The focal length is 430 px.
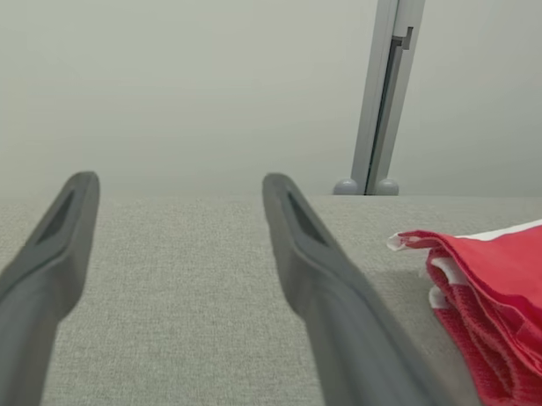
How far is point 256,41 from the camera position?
672mm

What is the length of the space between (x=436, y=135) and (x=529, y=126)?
15.3 centimetres

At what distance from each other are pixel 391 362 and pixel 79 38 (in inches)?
28.01

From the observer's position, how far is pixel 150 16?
24.84 inches

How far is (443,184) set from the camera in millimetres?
846

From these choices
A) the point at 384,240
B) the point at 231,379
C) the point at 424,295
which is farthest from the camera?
the point at 384,240

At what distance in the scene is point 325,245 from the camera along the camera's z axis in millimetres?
88

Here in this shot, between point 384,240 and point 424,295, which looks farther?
point 384,240

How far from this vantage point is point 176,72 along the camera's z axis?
0.682 meters

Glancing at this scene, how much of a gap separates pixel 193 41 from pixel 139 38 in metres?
0.087

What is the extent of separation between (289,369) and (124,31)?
0.570m

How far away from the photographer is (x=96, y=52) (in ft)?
2.128

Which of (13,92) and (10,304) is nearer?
(10,304)

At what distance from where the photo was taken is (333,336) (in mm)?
74

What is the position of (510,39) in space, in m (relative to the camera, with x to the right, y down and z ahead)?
(0.373, -0.258, 0.719)

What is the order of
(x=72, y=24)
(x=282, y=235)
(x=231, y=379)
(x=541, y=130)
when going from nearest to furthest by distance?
(x=282, y=235) → (x=231, y=379) → (x=72, y=24) → (x=541, y=130)

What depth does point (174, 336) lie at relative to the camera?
0.295 meters

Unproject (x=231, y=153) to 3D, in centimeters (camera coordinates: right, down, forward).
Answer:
(-7.0, -8.9, 76.7)

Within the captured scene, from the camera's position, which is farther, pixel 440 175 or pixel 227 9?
pixel 440 175

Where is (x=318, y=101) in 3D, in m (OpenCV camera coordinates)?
(0.079, -0.172, 0.735)

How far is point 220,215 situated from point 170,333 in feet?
0.554

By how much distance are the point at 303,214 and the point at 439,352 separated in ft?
0.803

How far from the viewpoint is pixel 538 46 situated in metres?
0.729
